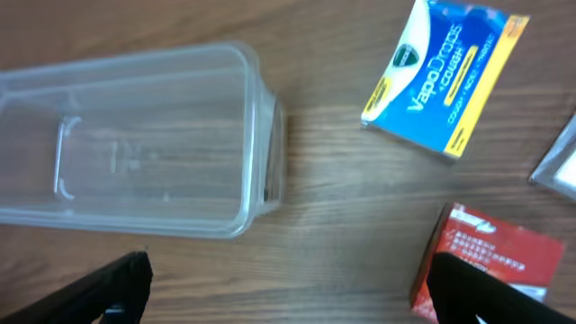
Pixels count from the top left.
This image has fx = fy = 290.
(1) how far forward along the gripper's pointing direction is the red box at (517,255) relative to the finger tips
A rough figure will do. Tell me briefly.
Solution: Approx. 8cm.
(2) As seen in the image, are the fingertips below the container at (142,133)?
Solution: Yes.
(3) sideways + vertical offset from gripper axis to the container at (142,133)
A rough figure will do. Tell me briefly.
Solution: The gripper should go 17cm left and 4cm down.
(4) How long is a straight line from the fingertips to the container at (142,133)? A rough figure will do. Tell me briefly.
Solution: I estimate 30cm.
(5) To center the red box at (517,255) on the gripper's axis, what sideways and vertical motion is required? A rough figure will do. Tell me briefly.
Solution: Go 16cm right and 7cm down.
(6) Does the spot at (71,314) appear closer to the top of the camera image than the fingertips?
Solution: No.
